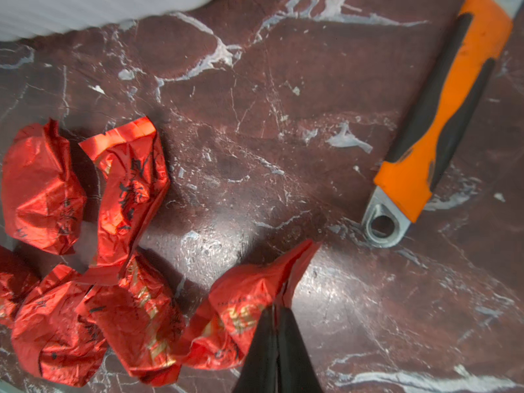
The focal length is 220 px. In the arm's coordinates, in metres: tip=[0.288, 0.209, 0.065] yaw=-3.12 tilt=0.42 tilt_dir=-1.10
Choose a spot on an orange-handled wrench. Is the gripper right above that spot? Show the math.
Orange-handled wrench: at (421, 152)
Where the gripper would land: (291, 266)
Error right in the image ≈ 0.068 m
Error up in the image ≈ 0.070 m
Image right, in the arm's axes = (cos(yaw), sin(yaw)) = (cos(-3.12), sin(-3.12)) = (-1.000, -0.022)
Image up, in the arm's axes = (-sin(yaw), cos(yaw)) = (0.022, -1.000)
Move = error right · image right + error up · image up = 0.068 · (-1.000, -0.022) + 0.070 · (0.022, -1.000) = (-0.066, -0.071) m
New position = tip + move = (0.288, 0.209) + (-0.066, -0.071) = (0.222, 0.138) m
Length of the move = √((-0.066)² + (-0.071)²) = 0.097 m
Lined up (within 0.02 m)? 0.097 ≥ 0.02, so no
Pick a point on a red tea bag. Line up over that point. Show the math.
Red tea bag: at (43, 195)
Where the gripper would land: (291, 266)
Error right in the image ≈ -0.164 m
Error up in the image ≈ 0.044 m
Image right, in the arm's axes = (cos(yaw), sin(yaw)) = (cos(-3.12), sin(-3.12)) = (-1.000, -0.022)
Image up, in the arm's axes = (-sin(yaw), cos(yaw)) = (0.022, -1.000)
Move = error right · image right + error up · image up = -0.164 · (-1.000, -0.022) + 0.044 · (0.022, -1.000) = (0.165, -0.040) m
New position = tip + move = (0.288, 0.209) + (0.165, -0.040) = (0.453, 0.169) m
Length of the move = √(0.165² + (-0.040)²) = 0.170 m
Lined up to begin with (within 0.02 m)? 0.170 ≥ 0.02, so no
